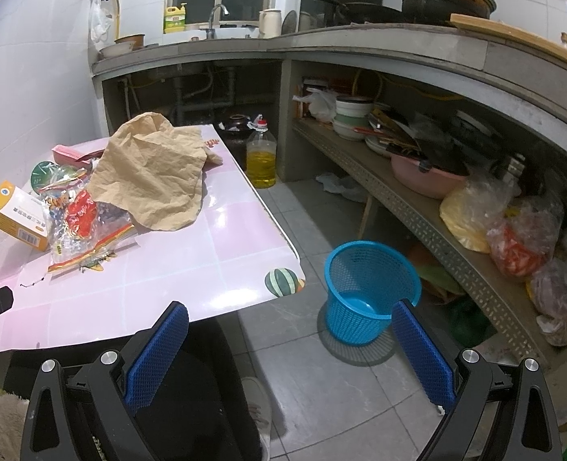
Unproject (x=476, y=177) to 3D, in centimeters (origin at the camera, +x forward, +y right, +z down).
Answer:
(46.5, 46.4, -13.1)

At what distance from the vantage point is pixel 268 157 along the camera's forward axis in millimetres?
1216

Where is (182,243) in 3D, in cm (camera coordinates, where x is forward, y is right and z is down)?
(25.7, -10.9, 1.4)

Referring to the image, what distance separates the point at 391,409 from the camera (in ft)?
1.61

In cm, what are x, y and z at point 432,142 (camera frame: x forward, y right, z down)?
(65.8, 46.8, -28.2)

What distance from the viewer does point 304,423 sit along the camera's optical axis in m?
0.48

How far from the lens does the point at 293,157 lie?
1.25 metres

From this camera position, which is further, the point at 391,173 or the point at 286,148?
the point at 286,148

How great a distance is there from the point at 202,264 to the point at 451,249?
1.594ft

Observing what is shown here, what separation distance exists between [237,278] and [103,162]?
21.7 cm

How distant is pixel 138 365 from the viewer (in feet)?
0.21

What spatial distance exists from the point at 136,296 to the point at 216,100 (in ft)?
4.90

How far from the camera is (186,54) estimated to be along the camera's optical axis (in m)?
0.93

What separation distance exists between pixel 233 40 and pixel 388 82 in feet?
2.60

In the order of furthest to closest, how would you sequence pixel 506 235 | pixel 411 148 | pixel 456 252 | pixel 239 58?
pixel 239 58 → pixel 411 148 → pixel 456 252 → pixel 506 235

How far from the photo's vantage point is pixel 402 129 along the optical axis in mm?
656

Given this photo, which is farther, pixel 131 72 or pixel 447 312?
pixel 131 72

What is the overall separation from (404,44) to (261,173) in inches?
38.16

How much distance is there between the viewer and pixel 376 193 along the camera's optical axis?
0.68 m

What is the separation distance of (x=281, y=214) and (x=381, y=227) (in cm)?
43.5

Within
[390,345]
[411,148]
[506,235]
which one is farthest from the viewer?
[390,345]

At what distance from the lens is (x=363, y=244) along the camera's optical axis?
66.9 cm

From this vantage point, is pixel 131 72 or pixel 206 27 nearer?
pixel 131 72
